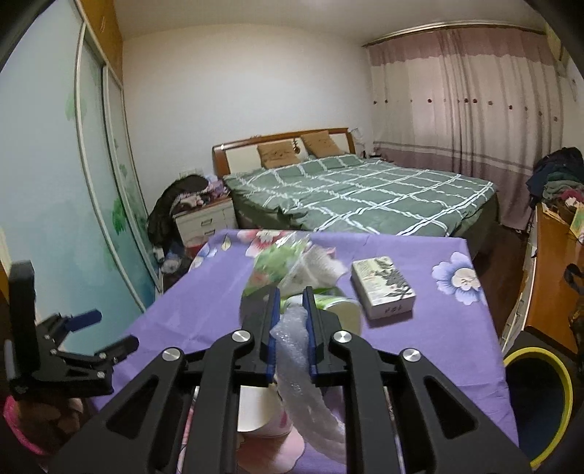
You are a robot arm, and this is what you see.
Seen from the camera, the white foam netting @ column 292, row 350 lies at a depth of 9 cm.
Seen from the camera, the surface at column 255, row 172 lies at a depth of 227 cm.
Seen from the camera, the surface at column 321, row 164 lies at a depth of 236 cm.
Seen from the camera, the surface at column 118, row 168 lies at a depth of 121 cm.
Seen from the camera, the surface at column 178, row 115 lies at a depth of 191 cm.
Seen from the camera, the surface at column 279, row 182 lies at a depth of 201 cm.
